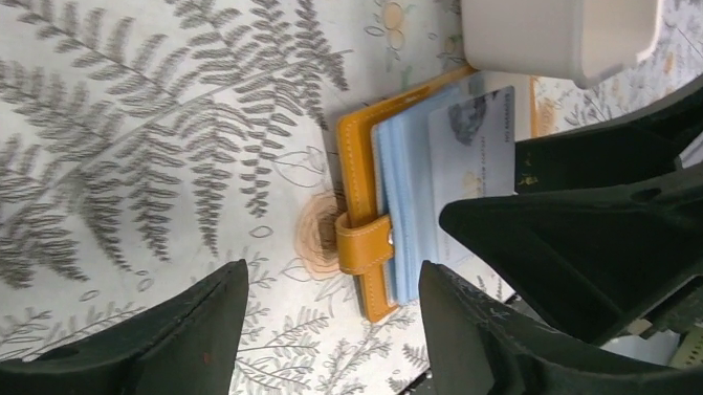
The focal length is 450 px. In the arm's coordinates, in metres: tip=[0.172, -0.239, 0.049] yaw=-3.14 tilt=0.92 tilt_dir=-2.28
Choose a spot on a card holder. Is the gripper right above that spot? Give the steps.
Card holder: at (364, 227)
Going straight down, the gripper lands at: (269, 246)
Gap right in the image ≈ 0.039 m
Gap up in the image ≈ 0.004 m
Image right, in the arm's axes = (cos(yaw), sin(yaw)) = (cos(-3.14), sin(-3.14)) = (-1.000, -0.002)
Image up, in the arm's axes = (-sin(yaw), cos(yaw)) = (0.002, -1.000)
Move = gap right * image right + gap up * image up = 0.039 * (-1.000, -0.002) + 0.004 * (0.002, -1.000) = (-0.039, -0.004) m
Target = tip + move = (0.172, -0.239) + (-0.039, -0.004) = (0.133, -0.243) m
Distance to move = sqrt((-0.039)^2 + (-0.004)^2) = 0.039 m
Lined up (within 0.02 m)? 0.039 >= 0.02, so no
